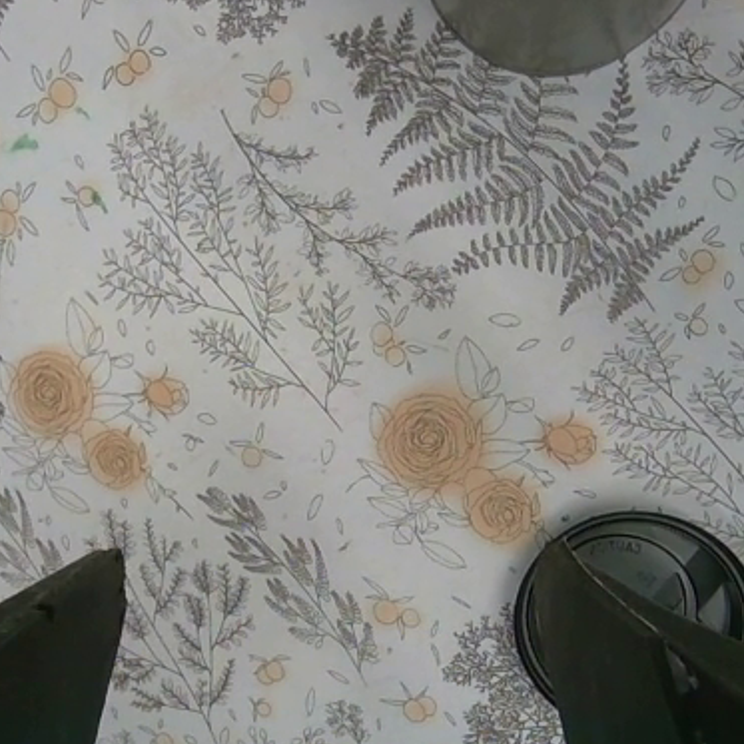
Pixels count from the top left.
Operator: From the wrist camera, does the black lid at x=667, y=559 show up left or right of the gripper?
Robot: right
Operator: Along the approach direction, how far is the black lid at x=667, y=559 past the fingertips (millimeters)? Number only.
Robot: 92
